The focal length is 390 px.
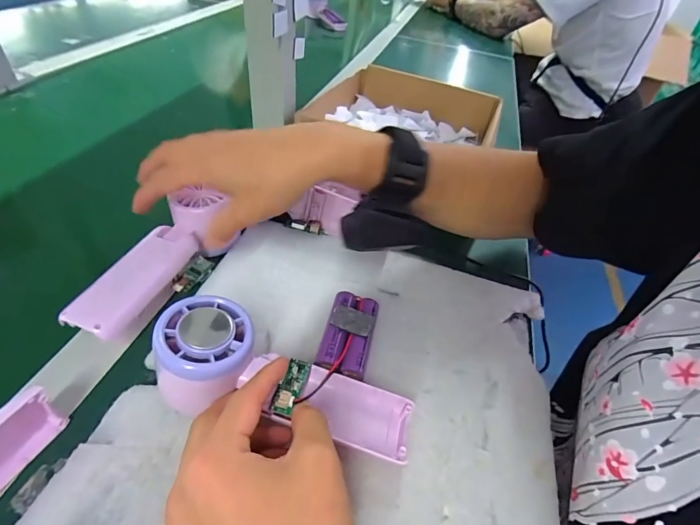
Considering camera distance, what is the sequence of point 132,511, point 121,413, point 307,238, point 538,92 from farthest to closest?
point 538,92 > point 307,238 > point 121,413 > point 132,511

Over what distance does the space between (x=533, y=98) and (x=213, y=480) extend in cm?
135.6

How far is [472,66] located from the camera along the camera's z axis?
92.0 cm

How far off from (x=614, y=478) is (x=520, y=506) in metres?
0.057

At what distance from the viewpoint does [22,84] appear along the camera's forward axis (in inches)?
22.71

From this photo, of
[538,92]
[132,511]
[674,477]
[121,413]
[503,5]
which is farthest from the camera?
[538,92]

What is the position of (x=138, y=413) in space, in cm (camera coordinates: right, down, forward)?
(-13.4, 9.5, 24.6)

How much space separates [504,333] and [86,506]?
30.2 centimetres

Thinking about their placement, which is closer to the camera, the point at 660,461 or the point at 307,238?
the point at 660,461

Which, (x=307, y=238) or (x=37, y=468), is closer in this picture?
(x=37, y=468)

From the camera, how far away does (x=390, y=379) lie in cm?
28.5

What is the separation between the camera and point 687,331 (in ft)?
0.610

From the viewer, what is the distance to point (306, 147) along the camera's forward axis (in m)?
0.266

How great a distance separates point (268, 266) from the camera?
0.344 m

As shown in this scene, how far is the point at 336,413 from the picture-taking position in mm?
257

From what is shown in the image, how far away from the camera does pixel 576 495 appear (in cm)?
21.6

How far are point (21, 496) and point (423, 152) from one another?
0.327 metres

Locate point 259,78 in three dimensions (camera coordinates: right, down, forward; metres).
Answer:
(-0.104, -0.212, 0.448)

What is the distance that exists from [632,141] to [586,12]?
3.459ft

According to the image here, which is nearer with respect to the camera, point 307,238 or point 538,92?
point 307,238

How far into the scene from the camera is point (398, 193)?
0.297 meters

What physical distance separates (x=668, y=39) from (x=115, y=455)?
181.3cm

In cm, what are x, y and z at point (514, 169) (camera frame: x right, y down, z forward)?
(13.8, -7.8, 32.7)
